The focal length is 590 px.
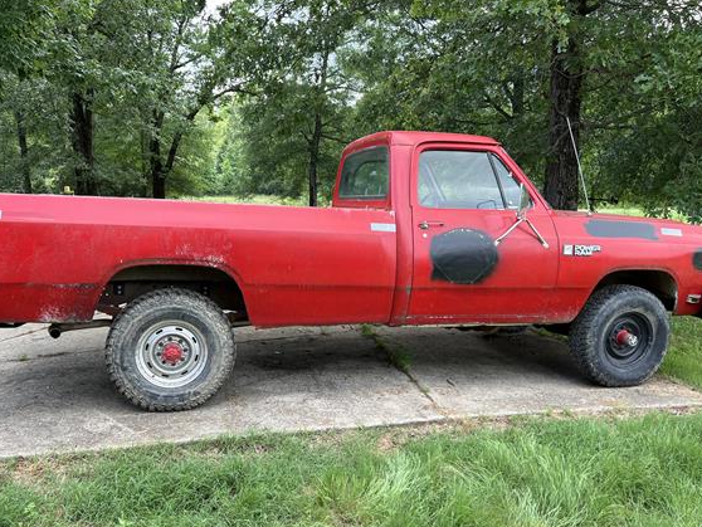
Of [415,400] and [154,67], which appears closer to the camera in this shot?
[415,400]

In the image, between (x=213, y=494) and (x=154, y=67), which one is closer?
(x=213, y=494)

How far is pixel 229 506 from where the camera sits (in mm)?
2633

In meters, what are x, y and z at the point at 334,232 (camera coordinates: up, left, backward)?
(0.21, 0.11, -3.96)

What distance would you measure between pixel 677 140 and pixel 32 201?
7267 millimetres

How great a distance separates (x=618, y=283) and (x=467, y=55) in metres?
3.80

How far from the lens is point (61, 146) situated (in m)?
18.0

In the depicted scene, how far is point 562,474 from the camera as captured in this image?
2933mm

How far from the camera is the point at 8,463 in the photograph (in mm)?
3013

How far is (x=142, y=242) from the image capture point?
3.62 meters

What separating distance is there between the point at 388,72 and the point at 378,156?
9.79m

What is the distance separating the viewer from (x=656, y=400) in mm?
4409

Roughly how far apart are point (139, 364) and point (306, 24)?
6.21 meters

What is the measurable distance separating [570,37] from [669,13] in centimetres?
142

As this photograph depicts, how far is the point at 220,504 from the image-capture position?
2.67m

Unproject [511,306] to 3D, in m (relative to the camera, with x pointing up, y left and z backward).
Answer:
(-0.32, -1.20, -4.46)

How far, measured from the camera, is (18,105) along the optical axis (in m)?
14.5

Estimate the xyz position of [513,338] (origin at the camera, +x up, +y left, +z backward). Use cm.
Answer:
(-81, -174, -637)

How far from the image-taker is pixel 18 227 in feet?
11.2

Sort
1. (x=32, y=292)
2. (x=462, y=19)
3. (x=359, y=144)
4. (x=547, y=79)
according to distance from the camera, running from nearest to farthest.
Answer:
1. (x=32, y=292)
2. (x=359, y=144)
3. (x=462, y=19)
4. (x=547, y=79)

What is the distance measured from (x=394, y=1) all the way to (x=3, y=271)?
7242 mm

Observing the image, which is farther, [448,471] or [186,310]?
[186,310]

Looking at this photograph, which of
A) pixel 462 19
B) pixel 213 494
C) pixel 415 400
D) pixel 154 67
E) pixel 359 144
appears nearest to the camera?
pixel 213 494
